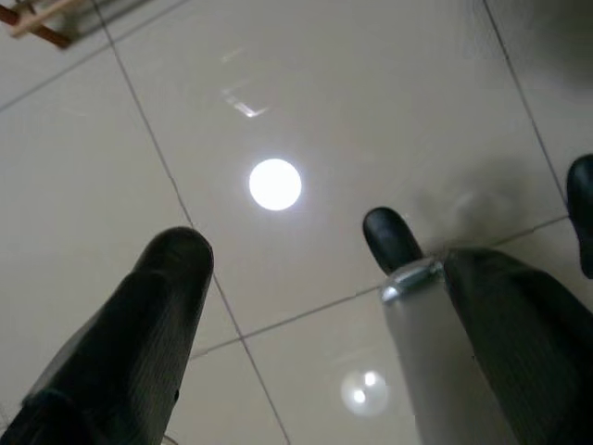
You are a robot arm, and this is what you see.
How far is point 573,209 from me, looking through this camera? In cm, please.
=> Roughly 48.9 centimetres.
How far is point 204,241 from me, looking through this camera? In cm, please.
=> Roughly 10.1 centimetres.
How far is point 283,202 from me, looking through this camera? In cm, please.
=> Roughly 63.9 centimetres.
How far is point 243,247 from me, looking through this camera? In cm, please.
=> Roughly 67.7 centimetres.
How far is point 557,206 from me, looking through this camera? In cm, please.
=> Roughly 57.4 centimetres.
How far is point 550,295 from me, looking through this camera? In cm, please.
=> Roughly 6.8 centimetres.
